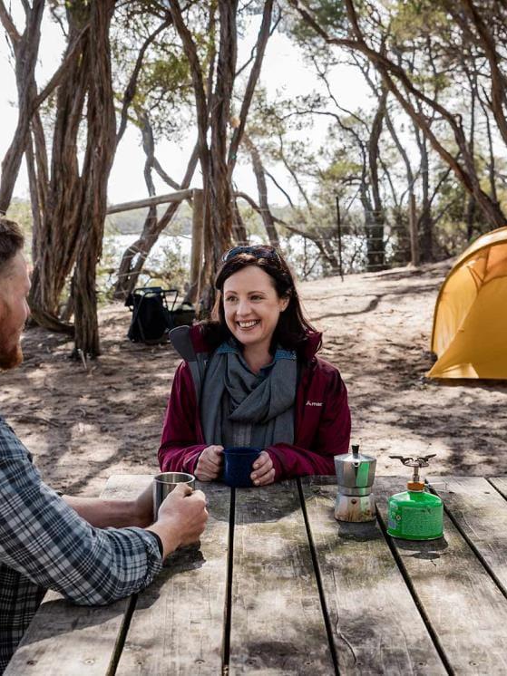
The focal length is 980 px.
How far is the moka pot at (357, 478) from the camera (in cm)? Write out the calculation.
Edge pixels: (355, 444), (355, 522)
True span ≈ 17.5 cm
Span in the image = 522 − 444 = 78 px
Distance from the camera = focal length × true span / span in the image = 980 × 17.5 / 78 = 219.9 cm
